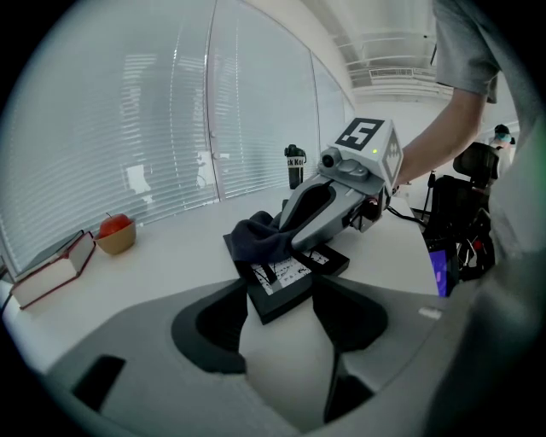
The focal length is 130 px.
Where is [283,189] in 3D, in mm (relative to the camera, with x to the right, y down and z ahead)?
(45, -145, 638)

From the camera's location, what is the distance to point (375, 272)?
0.13 m

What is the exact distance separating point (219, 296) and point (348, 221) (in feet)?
0.48

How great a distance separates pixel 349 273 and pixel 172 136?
635 mm

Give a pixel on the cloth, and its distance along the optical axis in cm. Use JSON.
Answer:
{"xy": [257, 239], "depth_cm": 14.9}

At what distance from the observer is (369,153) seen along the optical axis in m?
0.11

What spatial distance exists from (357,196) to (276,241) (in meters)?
0.10

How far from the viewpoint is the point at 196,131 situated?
403 millimetres

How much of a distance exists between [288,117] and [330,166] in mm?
794

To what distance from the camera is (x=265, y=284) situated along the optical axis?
0.12 meters

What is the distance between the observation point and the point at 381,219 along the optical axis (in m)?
0.27

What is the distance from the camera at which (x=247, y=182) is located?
0.61 meters

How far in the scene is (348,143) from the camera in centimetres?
13.2

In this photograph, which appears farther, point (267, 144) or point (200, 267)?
point (267, 144)

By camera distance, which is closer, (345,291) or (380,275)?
(345,291)

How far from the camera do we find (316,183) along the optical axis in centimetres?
17.9

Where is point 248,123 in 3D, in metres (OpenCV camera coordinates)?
(-0.126, -0.460, 0.537)

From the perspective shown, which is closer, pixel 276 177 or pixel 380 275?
pixel 380 275
